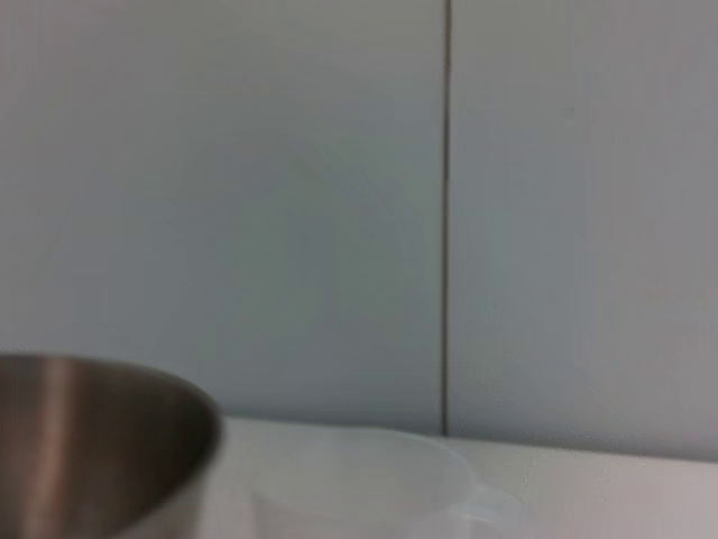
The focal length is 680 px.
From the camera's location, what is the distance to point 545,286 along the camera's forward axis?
1.468 feet

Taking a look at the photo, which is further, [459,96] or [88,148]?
[88,148]

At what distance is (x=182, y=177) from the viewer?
49.3cm

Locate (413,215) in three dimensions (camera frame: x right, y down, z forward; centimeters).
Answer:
(3.2, -3.8, 45.6)

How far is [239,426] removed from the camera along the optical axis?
50.1 centimetres

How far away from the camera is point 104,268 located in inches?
20.36

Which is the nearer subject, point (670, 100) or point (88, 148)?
point (670, 100)

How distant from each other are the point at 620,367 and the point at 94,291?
384mm

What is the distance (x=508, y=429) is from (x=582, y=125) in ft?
0.687

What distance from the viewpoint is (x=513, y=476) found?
0.427m

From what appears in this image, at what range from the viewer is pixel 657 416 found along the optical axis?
17.84 inches

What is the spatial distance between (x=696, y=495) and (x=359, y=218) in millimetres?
269

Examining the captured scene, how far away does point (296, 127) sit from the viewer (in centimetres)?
46.7

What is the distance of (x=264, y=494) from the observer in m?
0.395

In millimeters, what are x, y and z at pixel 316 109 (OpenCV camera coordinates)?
(-34, -109, 461)

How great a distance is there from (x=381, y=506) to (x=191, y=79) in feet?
1.032

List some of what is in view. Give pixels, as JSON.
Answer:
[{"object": "clear grain cup", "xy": [371, 483]}, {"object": "bowl", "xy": [90, 448]}]

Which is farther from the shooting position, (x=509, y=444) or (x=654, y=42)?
(x=509, y=444)
